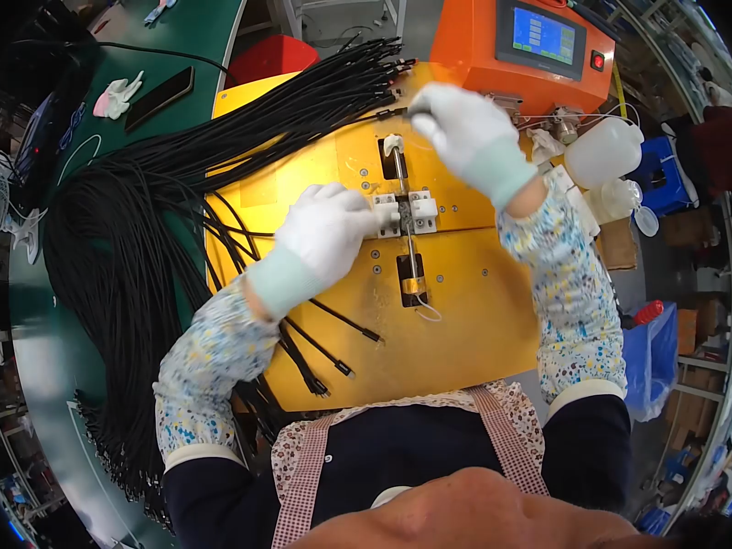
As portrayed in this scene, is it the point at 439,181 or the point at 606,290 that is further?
the point at 439,181

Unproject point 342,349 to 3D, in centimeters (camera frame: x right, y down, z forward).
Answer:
(-2.7, 8.6, 31.4)

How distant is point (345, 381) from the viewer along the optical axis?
0.311 meters

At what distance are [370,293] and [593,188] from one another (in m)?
0.378

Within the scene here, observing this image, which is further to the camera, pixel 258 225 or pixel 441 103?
pixel 258 225

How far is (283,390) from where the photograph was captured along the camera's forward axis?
308 millimetres

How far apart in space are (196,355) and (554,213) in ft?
1.109

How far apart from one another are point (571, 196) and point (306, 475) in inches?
16.87

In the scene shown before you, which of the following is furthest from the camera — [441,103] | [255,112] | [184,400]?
[255,112]

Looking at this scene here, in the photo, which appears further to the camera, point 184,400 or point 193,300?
point 193,300

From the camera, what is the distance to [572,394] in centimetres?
18.6

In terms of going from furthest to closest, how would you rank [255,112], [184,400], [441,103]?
[255,112]
[184,400]
[441,103]

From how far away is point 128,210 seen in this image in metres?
0.297

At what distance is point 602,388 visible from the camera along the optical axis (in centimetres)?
16.8

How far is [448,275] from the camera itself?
321mm

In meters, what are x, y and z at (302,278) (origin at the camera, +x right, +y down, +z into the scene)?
(-0.051, 0.003, 0.221)

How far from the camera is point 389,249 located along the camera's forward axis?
0.321m

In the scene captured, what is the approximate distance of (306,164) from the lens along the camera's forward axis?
32.9 centimetres

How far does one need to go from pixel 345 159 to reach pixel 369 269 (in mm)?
143

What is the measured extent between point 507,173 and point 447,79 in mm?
261

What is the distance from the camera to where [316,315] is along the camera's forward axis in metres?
0.318

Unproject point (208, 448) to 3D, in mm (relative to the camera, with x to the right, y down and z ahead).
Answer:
(-145, 158, 190)

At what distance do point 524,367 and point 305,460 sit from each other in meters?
0.310
